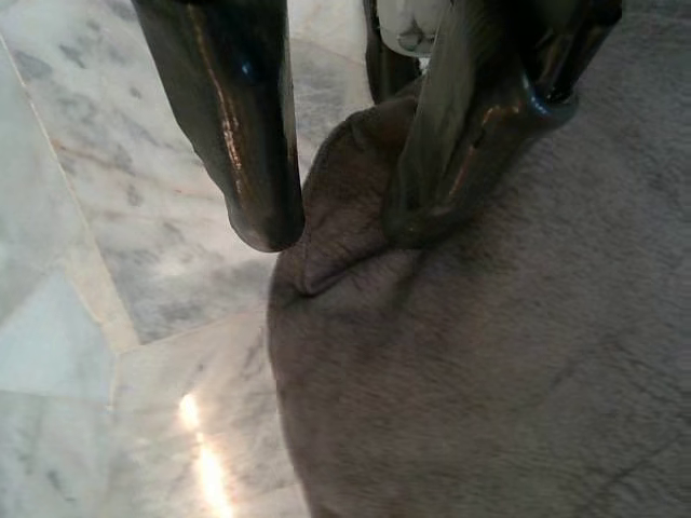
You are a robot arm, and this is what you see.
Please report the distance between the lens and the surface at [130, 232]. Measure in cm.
63.2 cm.
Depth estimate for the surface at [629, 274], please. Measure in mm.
About 87 mm.
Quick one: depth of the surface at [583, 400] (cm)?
Maybe 8.9 cm.
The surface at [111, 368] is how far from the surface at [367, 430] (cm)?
71.4 cm or so.
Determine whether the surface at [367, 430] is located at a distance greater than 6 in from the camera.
no
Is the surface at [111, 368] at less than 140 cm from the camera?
yes
